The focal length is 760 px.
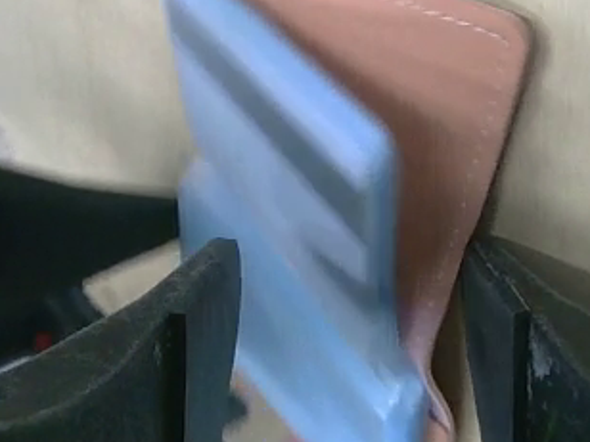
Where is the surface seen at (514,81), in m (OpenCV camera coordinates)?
(0.036, -0.023, 0.120)

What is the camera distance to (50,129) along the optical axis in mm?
349

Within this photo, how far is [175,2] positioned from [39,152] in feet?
0.761

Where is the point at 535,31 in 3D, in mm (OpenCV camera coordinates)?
(39, -31, 118)

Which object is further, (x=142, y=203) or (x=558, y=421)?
(x=142, y=203)

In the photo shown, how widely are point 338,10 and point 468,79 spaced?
0.031 metres

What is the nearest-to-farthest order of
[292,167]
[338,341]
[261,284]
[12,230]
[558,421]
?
1. [558,421]
2. [292,167]
3. [338,341]
4. [261,284]
5. [12,230]

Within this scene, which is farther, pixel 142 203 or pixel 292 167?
pixel 142 203

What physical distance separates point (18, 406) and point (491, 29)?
0.291 ft

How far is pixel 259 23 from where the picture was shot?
14.8 cm

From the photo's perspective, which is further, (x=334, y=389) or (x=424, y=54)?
(x=334, y=389)

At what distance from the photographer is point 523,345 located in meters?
0.094

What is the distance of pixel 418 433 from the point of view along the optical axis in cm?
17.2

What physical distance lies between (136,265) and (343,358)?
168mm

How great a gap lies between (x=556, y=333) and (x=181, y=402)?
0.049 meters

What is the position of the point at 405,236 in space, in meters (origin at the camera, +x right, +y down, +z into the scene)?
(0.023, 0.003, 0.154)

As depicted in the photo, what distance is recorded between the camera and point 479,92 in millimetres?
126

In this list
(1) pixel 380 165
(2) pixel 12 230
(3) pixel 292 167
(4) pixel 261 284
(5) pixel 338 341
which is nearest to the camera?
(1) pixel 380 165

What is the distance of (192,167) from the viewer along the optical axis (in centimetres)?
22.2

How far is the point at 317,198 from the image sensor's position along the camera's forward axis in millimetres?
143

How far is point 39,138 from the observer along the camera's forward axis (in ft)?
1.211

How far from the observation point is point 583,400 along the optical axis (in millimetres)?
72

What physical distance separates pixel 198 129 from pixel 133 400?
0.119 m
